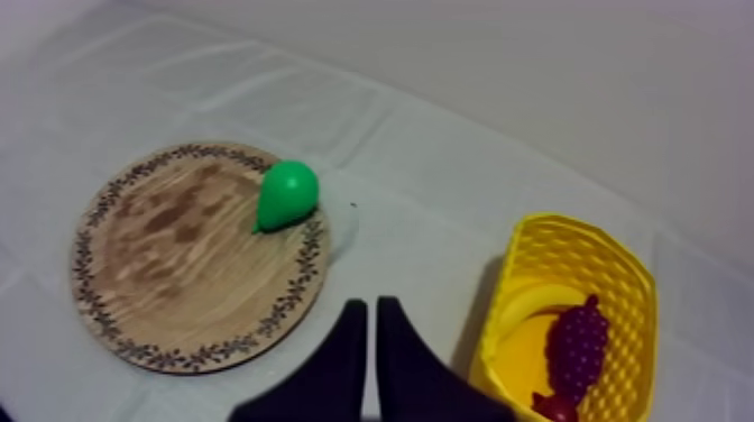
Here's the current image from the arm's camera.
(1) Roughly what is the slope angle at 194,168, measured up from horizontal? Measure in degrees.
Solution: 12
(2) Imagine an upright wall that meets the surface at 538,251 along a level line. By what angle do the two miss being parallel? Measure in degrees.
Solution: 11
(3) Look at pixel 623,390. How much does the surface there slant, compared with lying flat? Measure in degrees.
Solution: 77
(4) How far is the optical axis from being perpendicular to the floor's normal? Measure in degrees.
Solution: 51
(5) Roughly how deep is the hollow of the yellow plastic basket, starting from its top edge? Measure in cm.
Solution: 10.3
